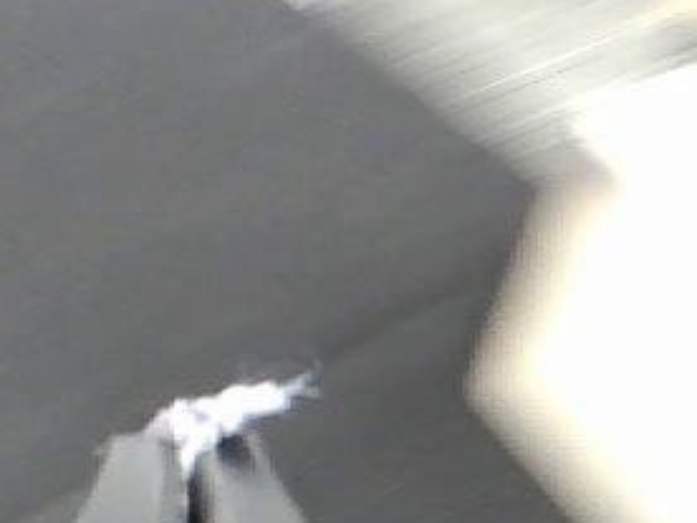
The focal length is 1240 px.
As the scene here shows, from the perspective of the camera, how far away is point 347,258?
62.7 centimetres

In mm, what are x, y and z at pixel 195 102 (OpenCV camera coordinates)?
(-87, -92, 709)

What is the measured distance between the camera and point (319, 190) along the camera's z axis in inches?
26.32

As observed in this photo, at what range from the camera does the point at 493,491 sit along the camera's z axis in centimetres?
52.2

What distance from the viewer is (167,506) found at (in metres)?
0.100

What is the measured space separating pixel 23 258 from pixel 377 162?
222 millimetres

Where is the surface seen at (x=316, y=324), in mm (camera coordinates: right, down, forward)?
(-15, 29, 582)

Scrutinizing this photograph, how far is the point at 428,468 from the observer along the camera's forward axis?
52.4cm

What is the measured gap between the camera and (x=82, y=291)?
56.2 centimetres

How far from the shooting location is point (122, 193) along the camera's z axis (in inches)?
24.60

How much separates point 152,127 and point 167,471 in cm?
58.6

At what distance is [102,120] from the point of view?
2.207 ft

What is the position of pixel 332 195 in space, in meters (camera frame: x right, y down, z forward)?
(-0.009, -0.035, 0.667)

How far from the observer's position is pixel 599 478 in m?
0.491
